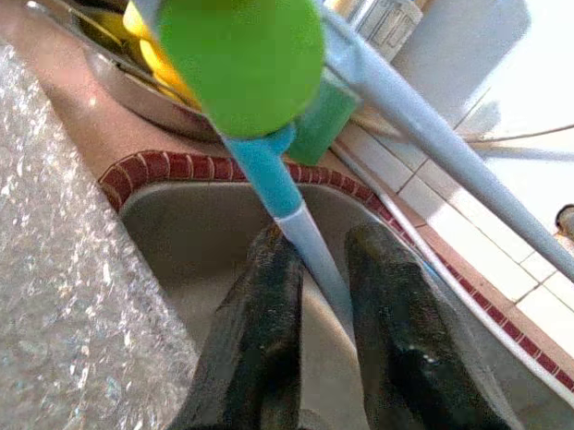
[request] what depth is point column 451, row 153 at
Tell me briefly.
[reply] The depth is 3.0 inches.
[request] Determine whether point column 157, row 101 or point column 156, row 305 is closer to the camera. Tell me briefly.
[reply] That would be point column 156, row 305.
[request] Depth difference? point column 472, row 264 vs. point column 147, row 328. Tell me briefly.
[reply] About 13.2 inches further away.
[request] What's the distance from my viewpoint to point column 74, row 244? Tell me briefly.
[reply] 5.1 inches, roughly.
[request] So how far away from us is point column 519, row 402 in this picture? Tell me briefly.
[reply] About 13.9 inches.
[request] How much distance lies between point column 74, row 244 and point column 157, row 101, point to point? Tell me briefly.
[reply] approx 6.2 inches
